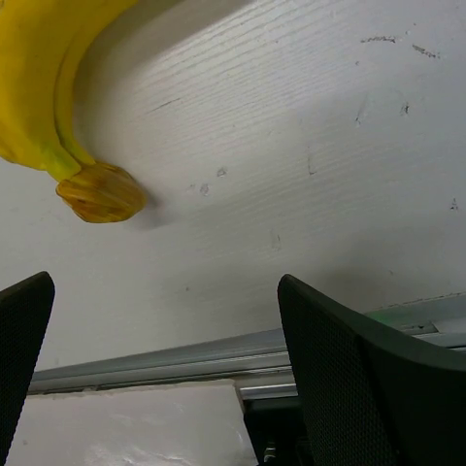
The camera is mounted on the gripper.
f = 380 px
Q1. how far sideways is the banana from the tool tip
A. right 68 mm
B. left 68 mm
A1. B

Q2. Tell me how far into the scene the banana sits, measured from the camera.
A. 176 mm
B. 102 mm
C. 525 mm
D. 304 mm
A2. A

